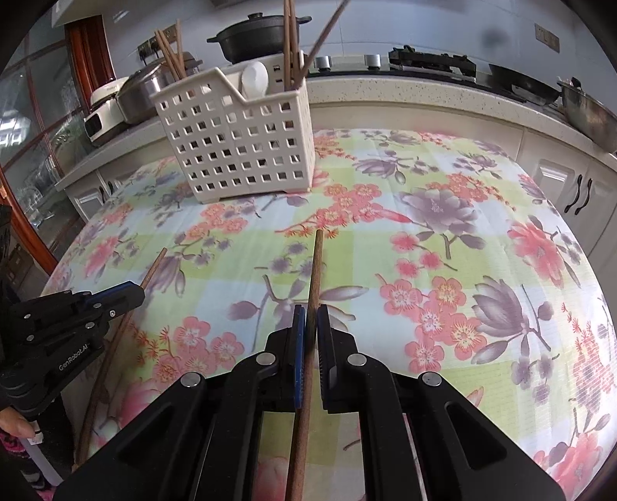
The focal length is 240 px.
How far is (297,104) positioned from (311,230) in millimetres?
112

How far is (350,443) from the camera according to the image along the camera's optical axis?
9.3cm

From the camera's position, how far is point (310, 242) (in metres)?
0.196

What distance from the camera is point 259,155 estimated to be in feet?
0.714

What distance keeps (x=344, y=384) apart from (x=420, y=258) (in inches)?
5.09

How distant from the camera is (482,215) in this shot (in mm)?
192

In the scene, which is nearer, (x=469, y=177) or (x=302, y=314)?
(x=302, y=314)

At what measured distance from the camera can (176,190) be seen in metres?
0.318

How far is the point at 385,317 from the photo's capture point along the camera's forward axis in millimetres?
142

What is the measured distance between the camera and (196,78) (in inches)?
6.09

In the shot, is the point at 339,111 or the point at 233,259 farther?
the point at 339,111

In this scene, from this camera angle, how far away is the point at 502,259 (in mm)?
153

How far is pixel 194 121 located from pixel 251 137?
0.202 ft

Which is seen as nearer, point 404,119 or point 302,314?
point 302,314

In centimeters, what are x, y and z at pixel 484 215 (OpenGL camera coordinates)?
(17.6, 3.7, -19.2)

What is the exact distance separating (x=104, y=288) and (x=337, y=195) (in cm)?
28.1

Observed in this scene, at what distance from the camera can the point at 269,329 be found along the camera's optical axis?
147mm

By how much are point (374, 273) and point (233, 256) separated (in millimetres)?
116

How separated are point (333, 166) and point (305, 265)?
15.8 centimetres

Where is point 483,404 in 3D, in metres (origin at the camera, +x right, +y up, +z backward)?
(0.101, -0.088, -0.088)

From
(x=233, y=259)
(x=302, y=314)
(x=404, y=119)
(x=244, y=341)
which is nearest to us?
(x=302, y=314)

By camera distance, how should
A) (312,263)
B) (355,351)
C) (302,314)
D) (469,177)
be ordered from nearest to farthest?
(355,351) < (302,314) < (312,263) < (469,177)

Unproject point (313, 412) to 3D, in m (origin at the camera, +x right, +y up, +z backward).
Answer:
(0.003, -0.087, -0.108)
